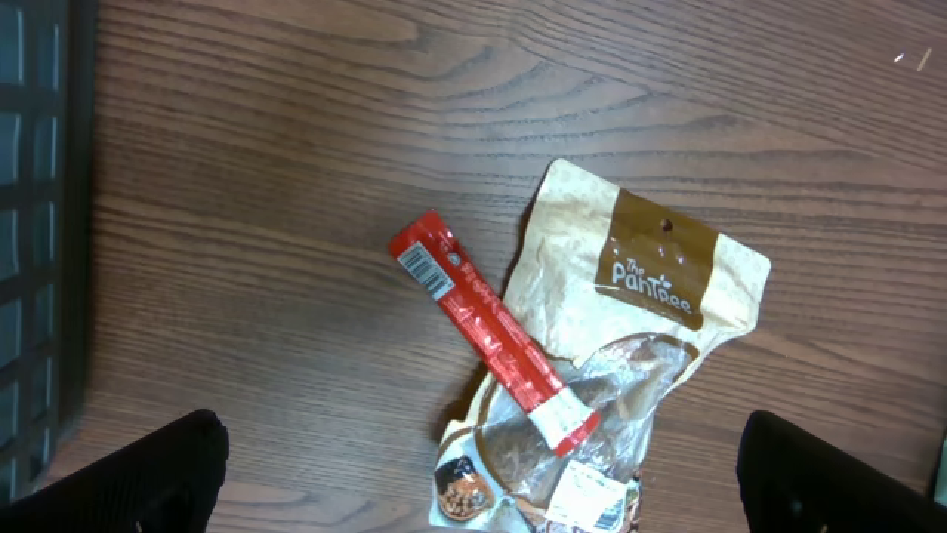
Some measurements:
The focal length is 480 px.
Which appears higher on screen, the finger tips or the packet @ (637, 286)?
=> The packet @ (637, 286)
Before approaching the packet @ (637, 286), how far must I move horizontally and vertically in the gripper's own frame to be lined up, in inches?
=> Right by 3.5 in and down by 2.1 in
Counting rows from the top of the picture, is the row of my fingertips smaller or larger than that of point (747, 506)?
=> Smaller
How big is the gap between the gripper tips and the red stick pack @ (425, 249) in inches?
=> 6.9 in
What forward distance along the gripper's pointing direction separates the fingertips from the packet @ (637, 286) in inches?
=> 6.3 in
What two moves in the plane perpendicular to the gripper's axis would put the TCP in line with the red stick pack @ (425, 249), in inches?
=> Left by 1.1 in and down by 1.4 in
